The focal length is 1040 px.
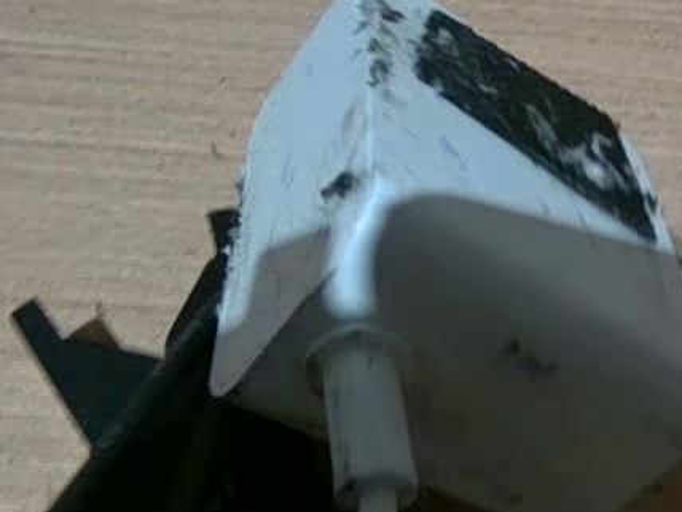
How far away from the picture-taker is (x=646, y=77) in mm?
167

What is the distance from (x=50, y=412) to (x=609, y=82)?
9.8 cm

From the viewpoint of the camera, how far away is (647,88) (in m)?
0.166

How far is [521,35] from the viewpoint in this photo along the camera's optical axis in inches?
6.82

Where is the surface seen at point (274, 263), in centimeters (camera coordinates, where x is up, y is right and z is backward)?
(-0.1, -0.5, -9.5)

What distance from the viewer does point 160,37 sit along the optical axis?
0.179 metres

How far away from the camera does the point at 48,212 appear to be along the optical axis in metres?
0.163

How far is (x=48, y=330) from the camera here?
152 mm

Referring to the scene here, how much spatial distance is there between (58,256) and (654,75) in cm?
9.6

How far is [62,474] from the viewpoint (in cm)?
14.1

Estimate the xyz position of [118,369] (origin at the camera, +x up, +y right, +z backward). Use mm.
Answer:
(-16, -29, -148)

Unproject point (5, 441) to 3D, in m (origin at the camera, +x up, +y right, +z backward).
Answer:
(-0.025, -0.043, -0.145)

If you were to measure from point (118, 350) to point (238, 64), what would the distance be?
5.2 cm

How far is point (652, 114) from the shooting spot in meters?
0.163

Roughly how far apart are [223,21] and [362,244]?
0.343 feet

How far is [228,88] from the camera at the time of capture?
0.172 metres
